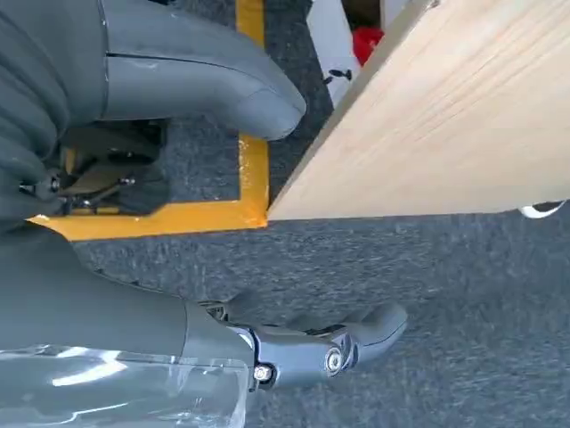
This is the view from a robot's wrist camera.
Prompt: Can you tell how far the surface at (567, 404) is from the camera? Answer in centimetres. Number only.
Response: 83.5

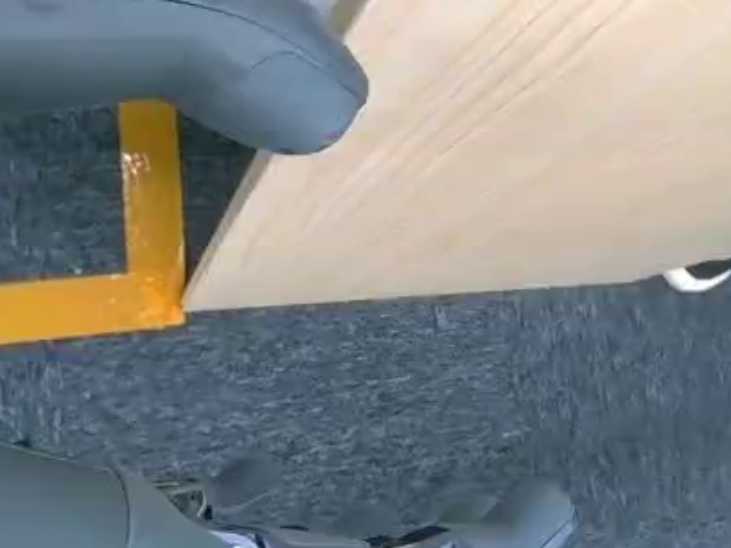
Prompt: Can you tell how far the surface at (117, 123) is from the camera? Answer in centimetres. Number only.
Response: 82.0

